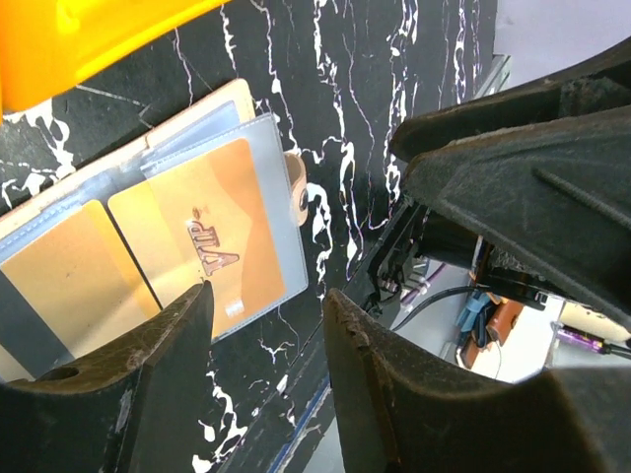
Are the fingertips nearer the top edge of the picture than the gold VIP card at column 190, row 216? No.
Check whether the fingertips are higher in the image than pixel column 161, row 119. No.
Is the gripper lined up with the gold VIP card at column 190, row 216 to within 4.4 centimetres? Yes.
